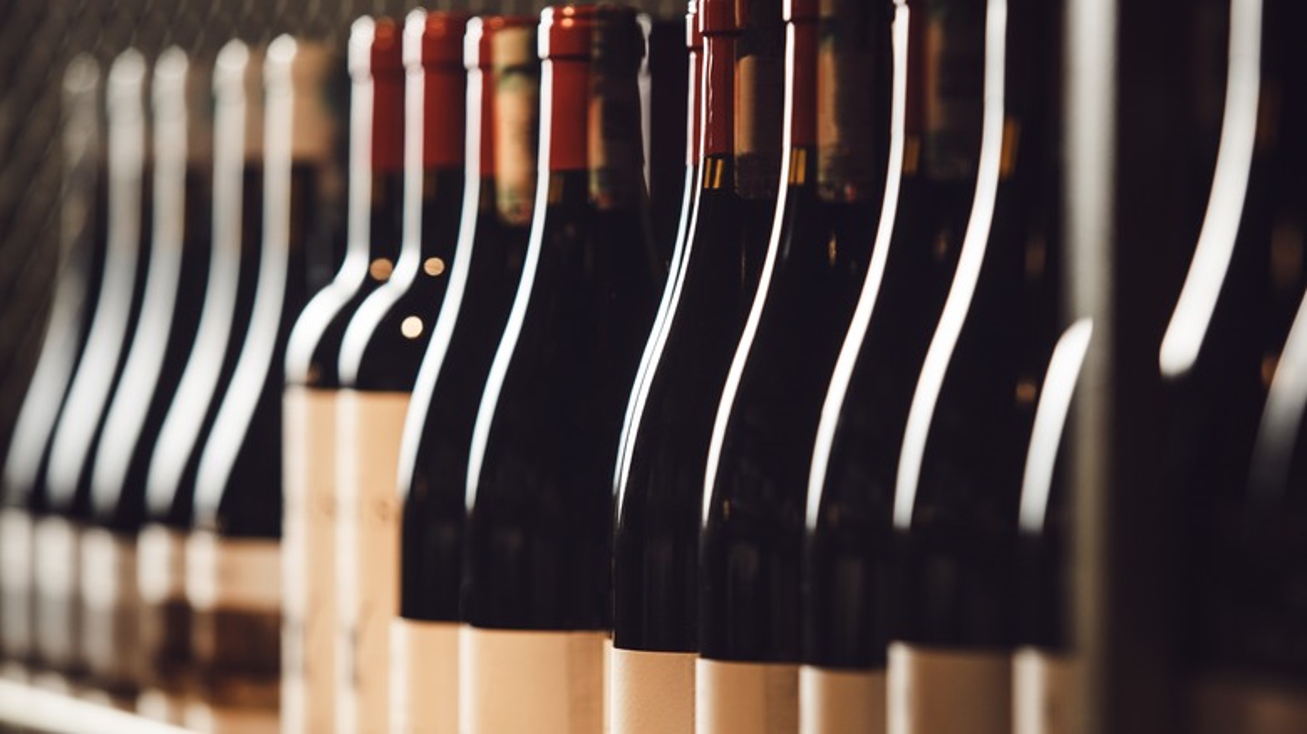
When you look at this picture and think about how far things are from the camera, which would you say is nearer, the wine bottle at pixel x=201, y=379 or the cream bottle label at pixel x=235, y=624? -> I'd say the cream bottle label.
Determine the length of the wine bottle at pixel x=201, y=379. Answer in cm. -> close to 30.7 cm
